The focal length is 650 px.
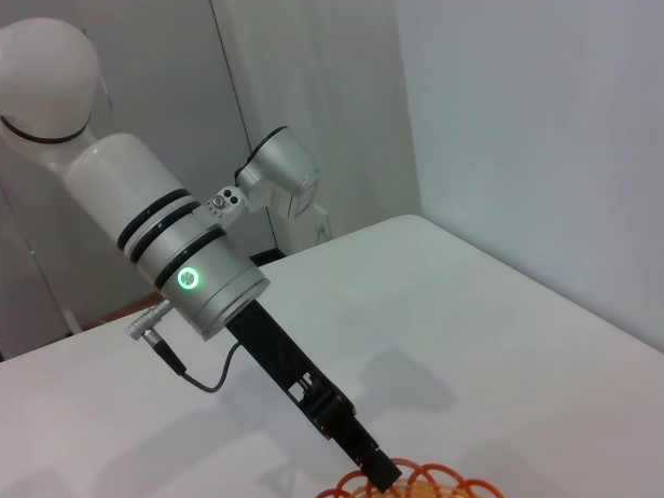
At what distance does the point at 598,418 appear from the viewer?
0.516 metres

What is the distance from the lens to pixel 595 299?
2.072ft

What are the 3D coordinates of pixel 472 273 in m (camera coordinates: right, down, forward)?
(0.161, 0.028, 0.745)

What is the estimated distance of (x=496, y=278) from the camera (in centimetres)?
72.5

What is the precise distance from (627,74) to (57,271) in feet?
5.864

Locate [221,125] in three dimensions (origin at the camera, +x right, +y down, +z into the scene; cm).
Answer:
(-32.9, -36.8, 195.2)

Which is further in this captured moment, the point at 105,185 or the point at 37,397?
the point at 37,397

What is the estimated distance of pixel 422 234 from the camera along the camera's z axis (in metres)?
0.854

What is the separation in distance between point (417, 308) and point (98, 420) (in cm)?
33.4

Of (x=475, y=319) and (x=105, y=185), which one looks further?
(x=475, y=319)

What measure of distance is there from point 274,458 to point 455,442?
14.6 cm

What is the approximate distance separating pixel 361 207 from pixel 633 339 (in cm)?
91.3

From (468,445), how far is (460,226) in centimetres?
36.4

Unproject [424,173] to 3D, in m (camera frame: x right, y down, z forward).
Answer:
(0.122, -0.100, 0.860)

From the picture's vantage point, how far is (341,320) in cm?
69.9

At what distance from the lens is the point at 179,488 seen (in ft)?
1.709

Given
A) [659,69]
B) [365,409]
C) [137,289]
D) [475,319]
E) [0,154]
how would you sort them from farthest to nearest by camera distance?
[137,289]
[0,154]
[475,319]
[365,409]
[659,69]

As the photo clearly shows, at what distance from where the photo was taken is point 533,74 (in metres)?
0.599

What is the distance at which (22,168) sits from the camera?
177.9cm

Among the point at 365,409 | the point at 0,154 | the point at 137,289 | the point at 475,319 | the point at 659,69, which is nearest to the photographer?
the point at 659,69

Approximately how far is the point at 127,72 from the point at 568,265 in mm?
1465

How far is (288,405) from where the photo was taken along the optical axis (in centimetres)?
58.8

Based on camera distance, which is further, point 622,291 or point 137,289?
point 137,289
